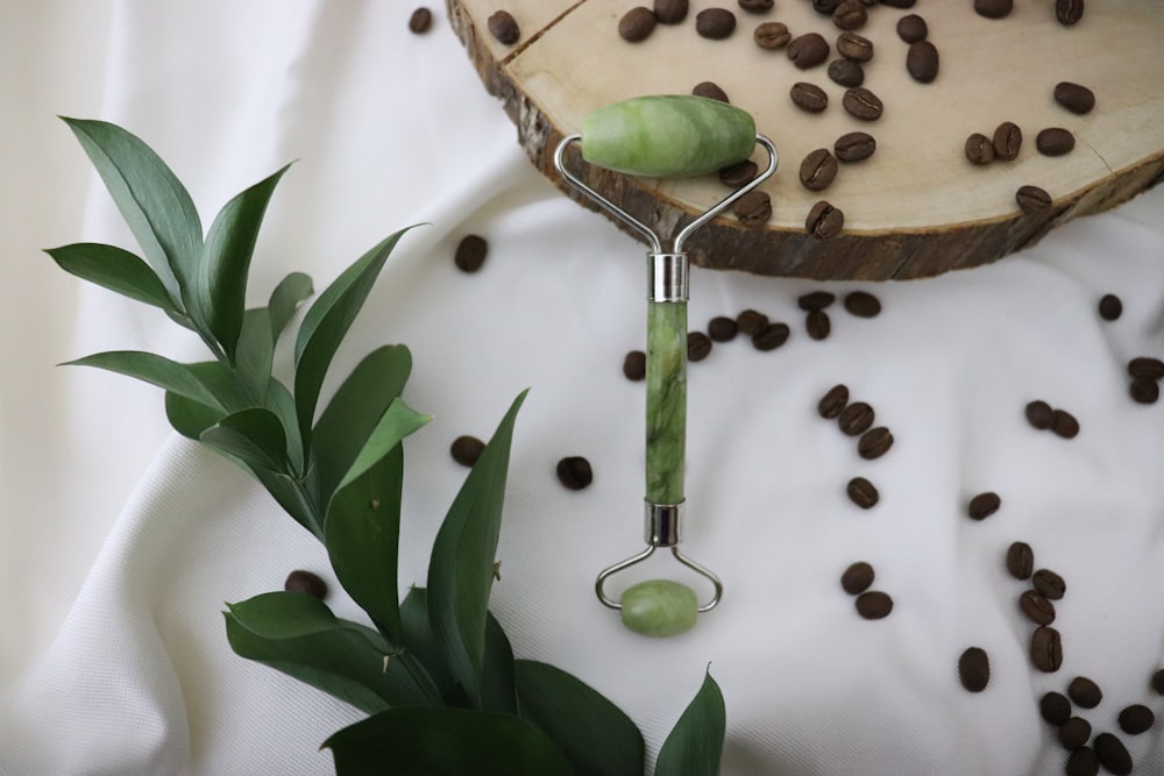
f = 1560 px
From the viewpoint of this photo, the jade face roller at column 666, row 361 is 42.0 centimeters away.
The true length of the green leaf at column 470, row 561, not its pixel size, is 7.7 centimeters.
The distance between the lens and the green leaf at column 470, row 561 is 37.6 centimeters.
